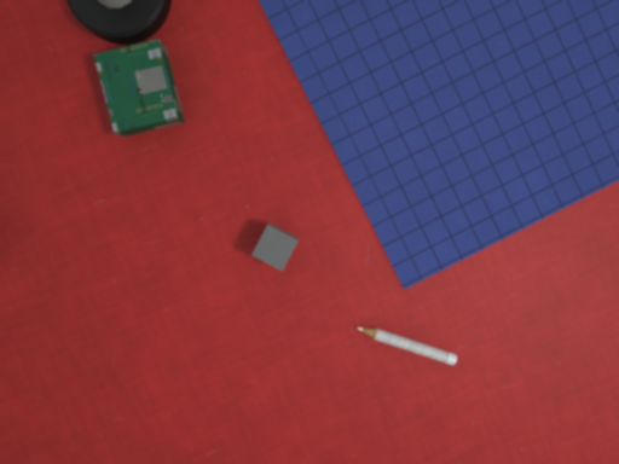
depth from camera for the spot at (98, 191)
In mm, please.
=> About 458 millimetres.
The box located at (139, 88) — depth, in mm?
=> About 428 millimetres.
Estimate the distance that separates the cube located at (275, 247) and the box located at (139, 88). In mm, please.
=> About 184 millimetres.
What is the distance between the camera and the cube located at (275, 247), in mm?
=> About 433 millimetres.
